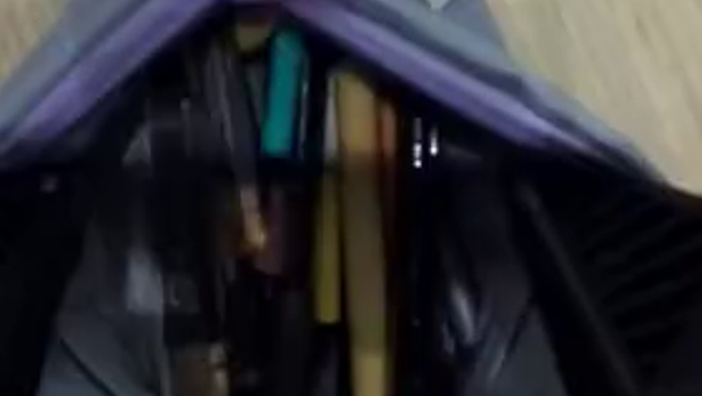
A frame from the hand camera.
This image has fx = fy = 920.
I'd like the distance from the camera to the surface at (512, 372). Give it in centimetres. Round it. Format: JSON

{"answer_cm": 22}

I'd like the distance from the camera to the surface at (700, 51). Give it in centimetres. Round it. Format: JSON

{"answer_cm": 28}

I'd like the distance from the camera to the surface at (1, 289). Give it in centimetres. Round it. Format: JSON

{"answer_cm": 16}

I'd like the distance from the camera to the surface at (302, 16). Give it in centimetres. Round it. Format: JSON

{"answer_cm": 19}

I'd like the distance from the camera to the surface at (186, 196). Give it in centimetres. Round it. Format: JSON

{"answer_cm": 23}

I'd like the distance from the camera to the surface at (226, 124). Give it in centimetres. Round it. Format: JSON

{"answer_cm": 22}

